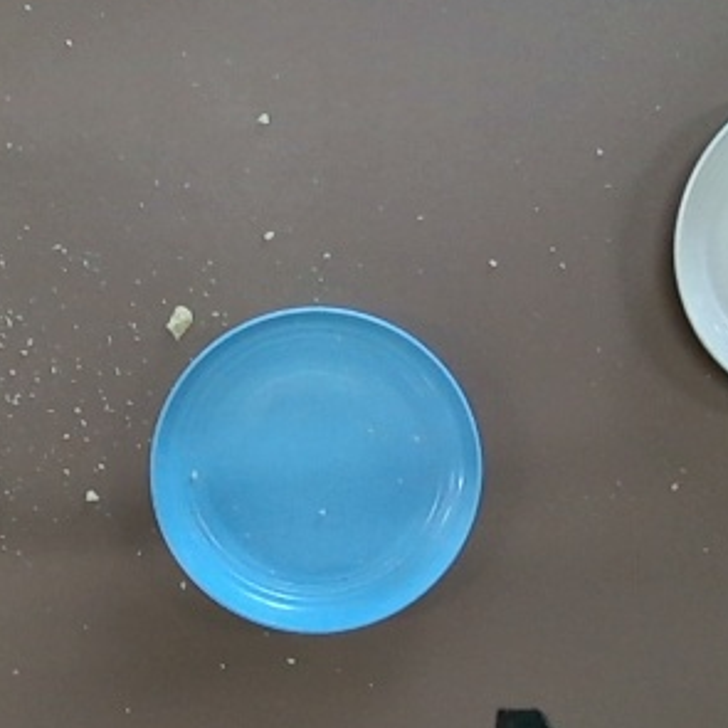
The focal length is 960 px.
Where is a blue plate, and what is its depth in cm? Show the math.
Pixel: (314, 475)
Opposite edges: (151, 468), (479, 468)
Size in the image = 479 - 151 = 328 px
Actual size ≈ 19.7 cm
Depth = focal length × actual size / size in the image = 960 × 19.7 / 328 = 57.7 cm
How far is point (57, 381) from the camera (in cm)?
58.9
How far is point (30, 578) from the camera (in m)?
0.602
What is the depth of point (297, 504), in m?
0.592
